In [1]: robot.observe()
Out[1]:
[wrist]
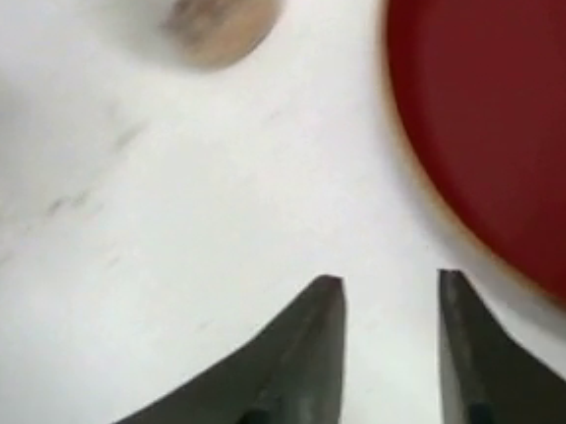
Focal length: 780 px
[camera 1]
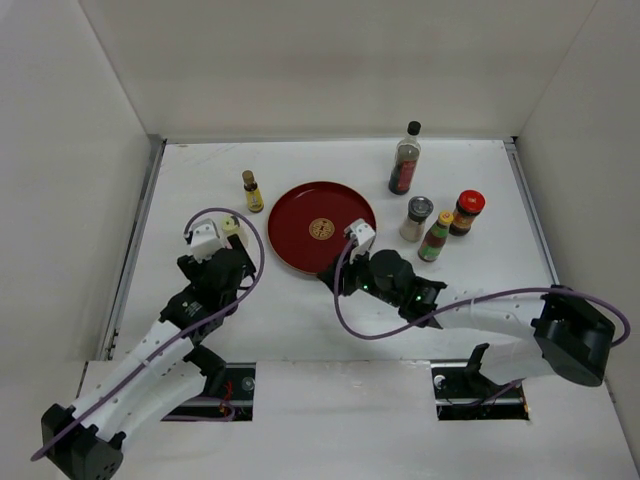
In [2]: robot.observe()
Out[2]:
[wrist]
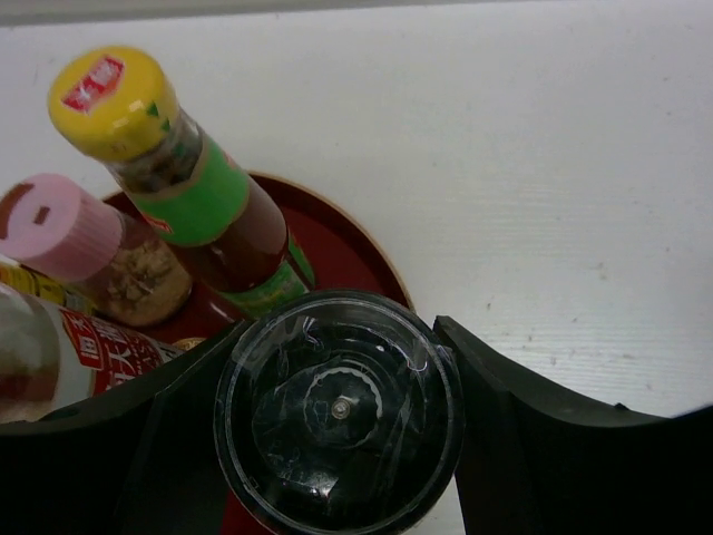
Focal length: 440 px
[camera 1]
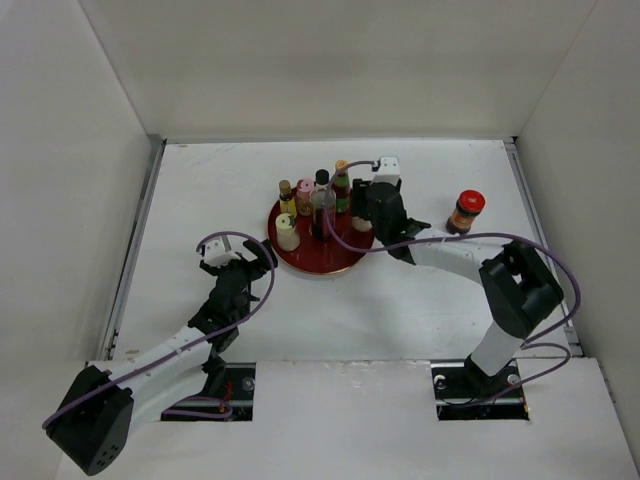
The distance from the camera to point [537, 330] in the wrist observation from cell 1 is 26.9cm.
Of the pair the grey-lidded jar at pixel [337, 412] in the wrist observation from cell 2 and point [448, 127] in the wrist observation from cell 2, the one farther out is point [448, 127] in the wrist observation from cell 2.
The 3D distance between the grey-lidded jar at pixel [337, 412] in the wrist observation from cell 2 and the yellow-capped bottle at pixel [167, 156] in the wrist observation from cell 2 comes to 9.0cm.
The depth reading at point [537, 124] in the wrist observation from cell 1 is 29.4cm.
